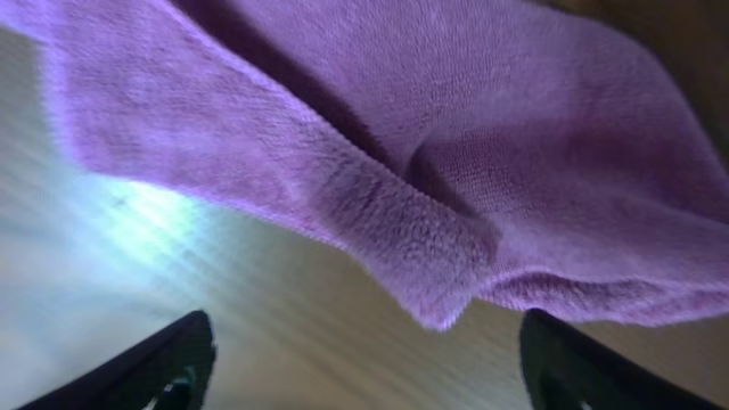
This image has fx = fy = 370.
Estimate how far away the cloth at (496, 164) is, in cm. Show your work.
Actual size ~ 25.6 cm
Opposite edges: (82, 164), (721, 164)
Apparent size = 721 - 82 = 639 px
Distance from the camera = focal length * actual size / apparent size = 370 * 25.6 / 639 = 14.8 cm
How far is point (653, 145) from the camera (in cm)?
14.6
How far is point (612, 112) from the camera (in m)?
0.14
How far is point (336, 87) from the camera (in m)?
0.14
